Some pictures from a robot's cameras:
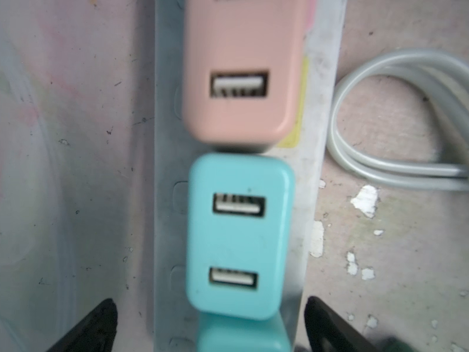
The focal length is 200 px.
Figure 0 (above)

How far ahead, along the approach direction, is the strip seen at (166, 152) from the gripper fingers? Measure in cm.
3.1 cm
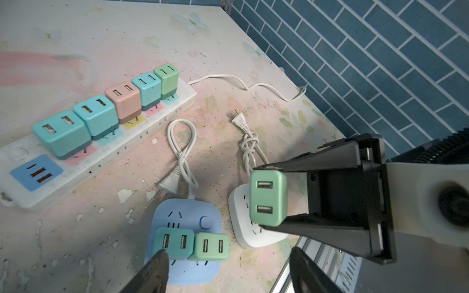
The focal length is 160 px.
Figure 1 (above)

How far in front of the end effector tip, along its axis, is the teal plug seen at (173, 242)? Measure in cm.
5.9 cm
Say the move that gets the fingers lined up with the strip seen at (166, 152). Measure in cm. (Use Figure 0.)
1.9 cm left, 6.1 cm up
